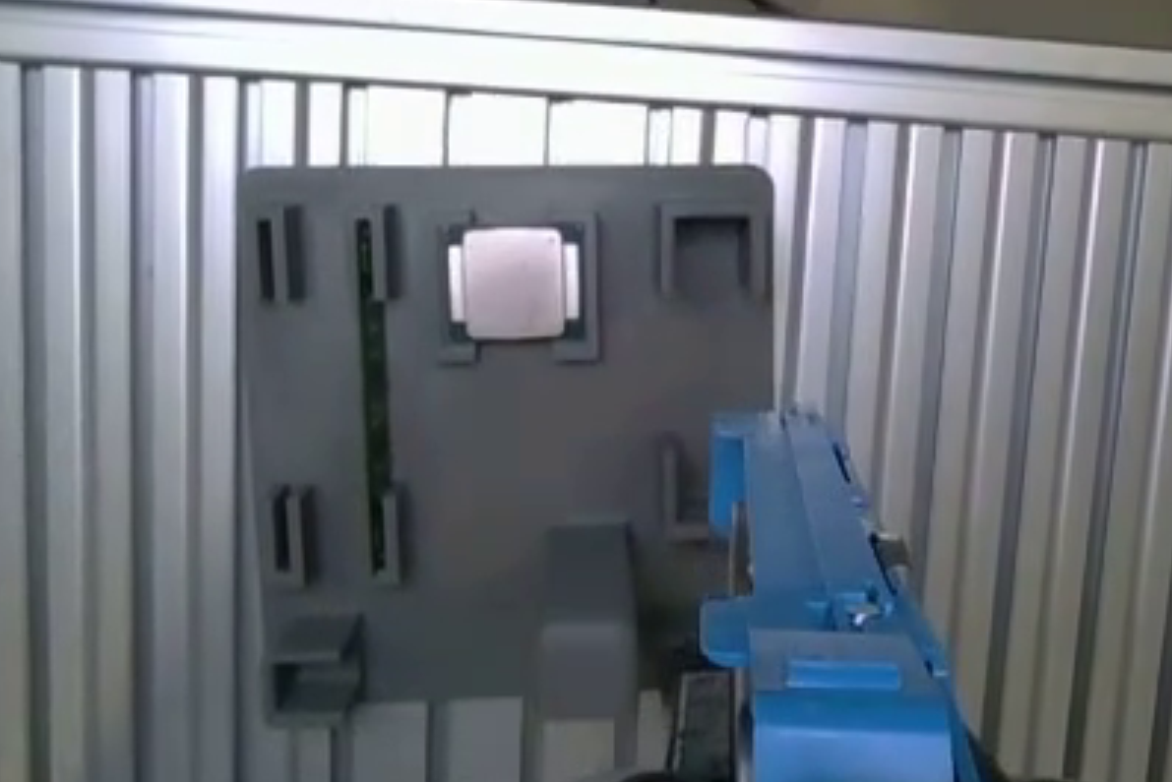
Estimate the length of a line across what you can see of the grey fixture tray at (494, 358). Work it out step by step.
Actual span ≈ 21.5 cm
Edge pixels: (506, 169), (506, 694)
Span in the image = 694 − 169 = 525 px
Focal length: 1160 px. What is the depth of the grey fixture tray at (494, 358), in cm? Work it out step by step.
Depth = focal length × actual span / span in the image = 1160 × 21.5 / 525 = 47.5 cm
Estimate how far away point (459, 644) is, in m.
0.47
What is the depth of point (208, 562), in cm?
46.4
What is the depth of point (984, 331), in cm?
48.5
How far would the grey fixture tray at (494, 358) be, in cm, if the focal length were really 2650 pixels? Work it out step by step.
Depth = focal length × actual span / span in the image = 2650 × 21.5 / 525 = 108.5 cm
